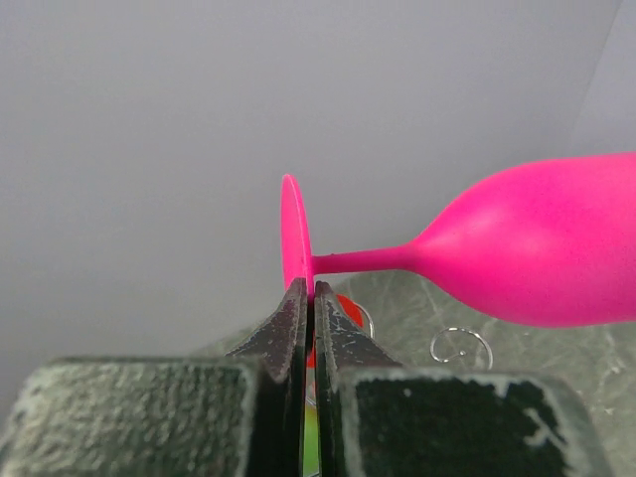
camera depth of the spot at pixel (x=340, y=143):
59.8 centimetres
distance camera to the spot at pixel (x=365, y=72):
54.0 centimetres
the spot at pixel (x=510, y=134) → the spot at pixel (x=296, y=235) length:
73.8 centimetres
